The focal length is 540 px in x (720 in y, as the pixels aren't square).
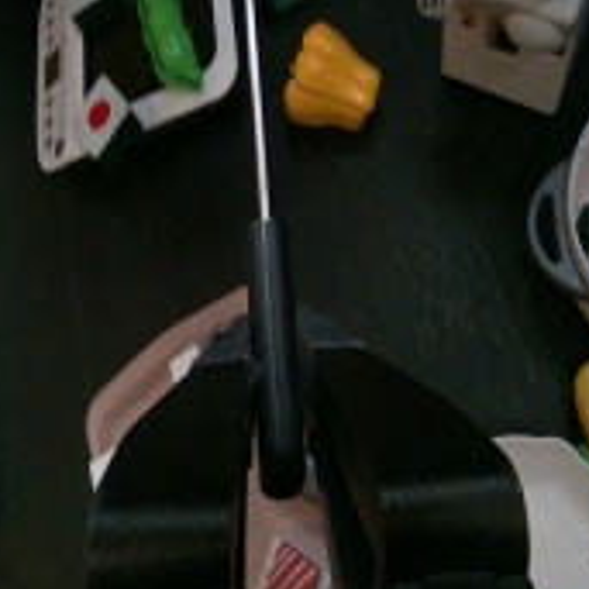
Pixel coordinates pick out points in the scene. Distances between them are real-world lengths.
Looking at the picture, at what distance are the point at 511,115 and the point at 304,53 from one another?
0.14 meters

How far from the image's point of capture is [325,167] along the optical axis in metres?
0.38

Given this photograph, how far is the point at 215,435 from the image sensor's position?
8.6cm

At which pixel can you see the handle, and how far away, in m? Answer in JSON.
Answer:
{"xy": [266, 349], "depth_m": 0.122}

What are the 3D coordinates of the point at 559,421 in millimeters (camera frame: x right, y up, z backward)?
(148, -53, -315)

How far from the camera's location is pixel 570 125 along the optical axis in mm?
351

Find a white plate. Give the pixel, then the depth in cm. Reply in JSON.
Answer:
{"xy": [583, 539], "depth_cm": 28.6}

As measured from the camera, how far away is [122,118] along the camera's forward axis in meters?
0.37

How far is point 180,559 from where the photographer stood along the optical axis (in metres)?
0.07

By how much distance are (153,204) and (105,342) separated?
87 millimetres

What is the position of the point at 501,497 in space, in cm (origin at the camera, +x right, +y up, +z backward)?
(2.7, -2.0, -7.5)

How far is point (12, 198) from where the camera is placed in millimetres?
449

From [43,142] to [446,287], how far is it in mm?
323

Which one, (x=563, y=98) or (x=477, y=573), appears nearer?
(x=477, y=573)

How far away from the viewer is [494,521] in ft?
0.24

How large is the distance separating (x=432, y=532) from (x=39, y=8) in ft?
1.79

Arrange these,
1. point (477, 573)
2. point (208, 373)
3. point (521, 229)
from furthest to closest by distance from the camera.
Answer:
point (521, 229) → point (208, 373) → point (477, 573)

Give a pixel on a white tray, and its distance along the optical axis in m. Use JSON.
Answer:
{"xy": [136, 22], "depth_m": 0.415}

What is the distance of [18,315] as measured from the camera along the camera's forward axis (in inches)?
16.53

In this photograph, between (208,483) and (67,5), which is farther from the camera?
(67,5)
